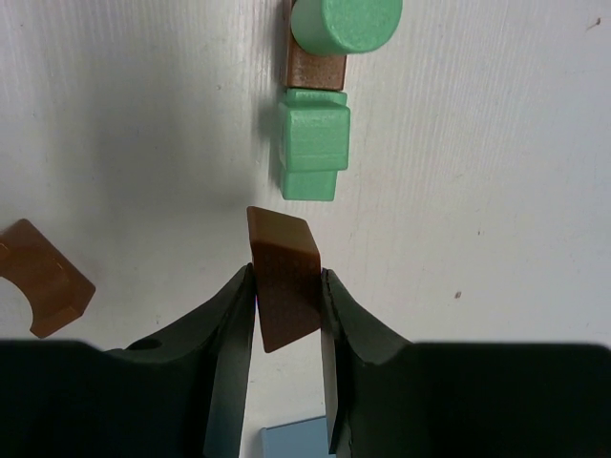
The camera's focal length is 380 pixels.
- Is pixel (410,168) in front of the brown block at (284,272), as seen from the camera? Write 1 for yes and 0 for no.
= 0
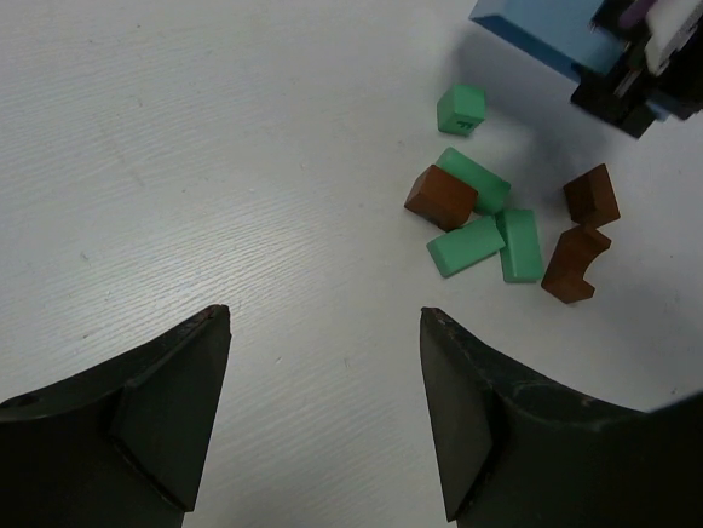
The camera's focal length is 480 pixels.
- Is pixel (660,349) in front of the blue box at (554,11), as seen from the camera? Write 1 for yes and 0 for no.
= 0
